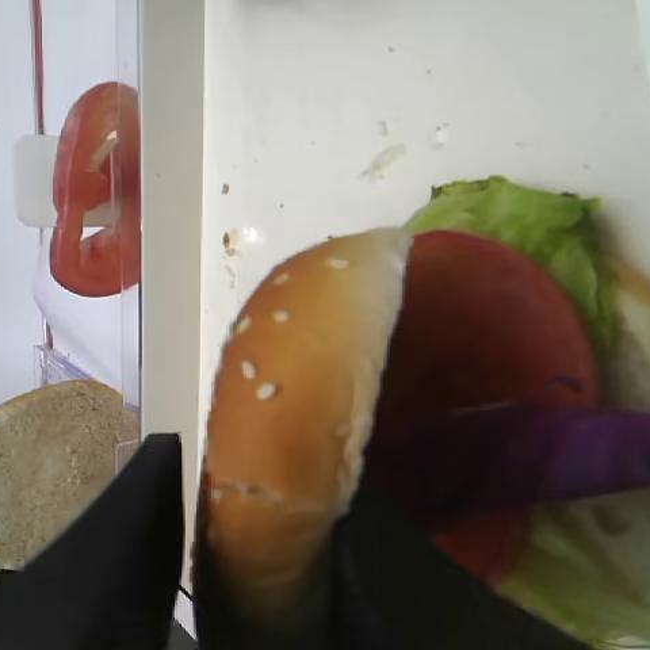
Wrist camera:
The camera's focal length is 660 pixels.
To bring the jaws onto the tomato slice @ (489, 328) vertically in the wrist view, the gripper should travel 2.1 cm up.
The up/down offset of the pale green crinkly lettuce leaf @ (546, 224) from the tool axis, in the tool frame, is 3.9 cm up.
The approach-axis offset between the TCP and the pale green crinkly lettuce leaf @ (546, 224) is 3.6 cm.
